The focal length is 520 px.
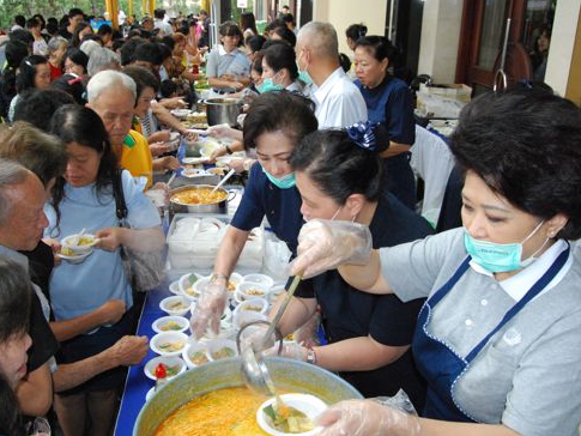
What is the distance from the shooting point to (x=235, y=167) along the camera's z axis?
3.20 m

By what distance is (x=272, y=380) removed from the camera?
53.9 inches

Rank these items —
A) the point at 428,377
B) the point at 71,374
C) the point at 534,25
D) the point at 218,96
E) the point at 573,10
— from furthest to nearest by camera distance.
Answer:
the point at 218,96, the point at 534,25, the point at 573,10, the point at 71,374, the point at 428,377

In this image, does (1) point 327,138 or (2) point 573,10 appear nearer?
(1) point 327,138

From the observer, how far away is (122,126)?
242cm

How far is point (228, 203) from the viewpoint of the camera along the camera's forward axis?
2779 mm

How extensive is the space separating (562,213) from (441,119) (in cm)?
409

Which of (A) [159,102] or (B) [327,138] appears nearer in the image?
(B) [327,138]

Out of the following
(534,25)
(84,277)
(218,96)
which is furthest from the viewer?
(218,96)

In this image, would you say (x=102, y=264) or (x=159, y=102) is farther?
(x=159, y=102)

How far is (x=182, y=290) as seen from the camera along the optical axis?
2.05m

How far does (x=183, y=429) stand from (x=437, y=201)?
348cm

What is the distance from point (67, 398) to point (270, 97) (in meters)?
1.40

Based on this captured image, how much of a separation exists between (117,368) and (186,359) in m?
0.51

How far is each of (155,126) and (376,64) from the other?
1976 mm

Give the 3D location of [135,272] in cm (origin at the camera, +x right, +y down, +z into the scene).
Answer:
(-63, 22, 206)

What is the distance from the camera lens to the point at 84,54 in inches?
176

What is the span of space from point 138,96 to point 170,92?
2429 mm

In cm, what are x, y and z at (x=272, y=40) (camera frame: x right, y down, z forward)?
(-20, -193, 559)

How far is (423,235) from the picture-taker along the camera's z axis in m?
1.48

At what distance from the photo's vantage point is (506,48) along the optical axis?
15.6 ft

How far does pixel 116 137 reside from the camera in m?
2.43

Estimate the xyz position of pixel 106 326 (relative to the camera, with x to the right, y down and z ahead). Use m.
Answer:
(-0.72, 0.42, 1.98)
